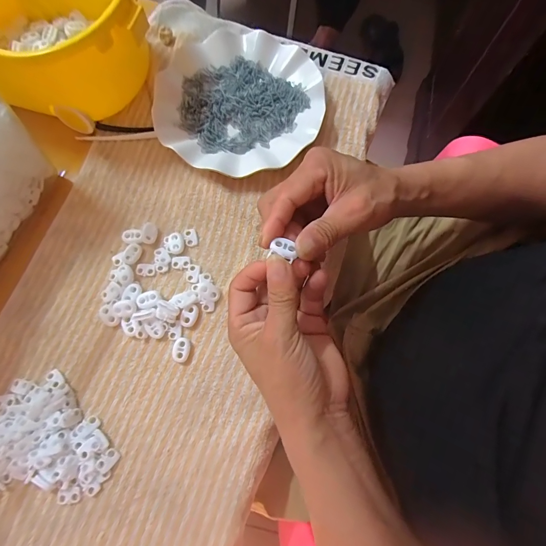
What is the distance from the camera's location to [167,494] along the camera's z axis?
277mm

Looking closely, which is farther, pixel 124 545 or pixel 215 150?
pixel 215 150

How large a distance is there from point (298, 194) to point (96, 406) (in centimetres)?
25.8

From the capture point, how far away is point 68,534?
0.272 metres

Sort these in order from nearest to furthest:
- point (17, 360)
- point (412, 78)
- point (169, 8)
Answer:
point (17, 360) < point (169, 8) < point (412, 78)

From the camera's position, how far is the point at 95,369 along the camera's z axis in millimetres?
306

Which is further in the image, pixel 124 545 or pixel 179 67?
pixel 179 67

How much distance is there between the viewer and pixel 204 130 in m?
0.358

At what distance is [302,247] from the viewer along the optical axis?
0.239 m

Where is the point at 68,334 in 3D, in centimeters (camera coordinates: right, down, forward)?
(-19.6, 5.8, 31.4)

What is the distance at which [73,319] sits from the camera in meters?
0.316

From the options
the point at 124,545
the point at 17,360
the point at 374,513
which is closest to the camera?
the point at 374,513

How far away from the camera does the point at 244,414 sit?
29.4 cm

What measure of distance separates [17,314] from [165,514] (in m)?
0.229

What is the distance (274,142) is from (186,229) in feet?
0.450

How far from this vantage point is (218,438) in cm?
28.9

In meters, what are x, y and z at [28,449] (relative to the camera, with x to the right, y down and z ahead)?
(-0.204, 0.147, 0.273)

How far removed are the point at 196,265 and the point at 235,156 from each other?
0.414 ft

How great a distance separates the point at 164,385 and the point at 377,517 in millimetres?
199

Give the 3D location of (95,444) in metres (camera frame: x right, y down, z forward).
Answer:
(-0.152, 0.147, 0.281)

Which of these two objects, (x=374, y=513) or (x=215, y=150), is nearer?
(x=374, y=513)

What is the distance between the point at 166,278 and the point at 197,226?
6.3cm

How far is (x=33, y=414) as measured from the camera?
0.937ft
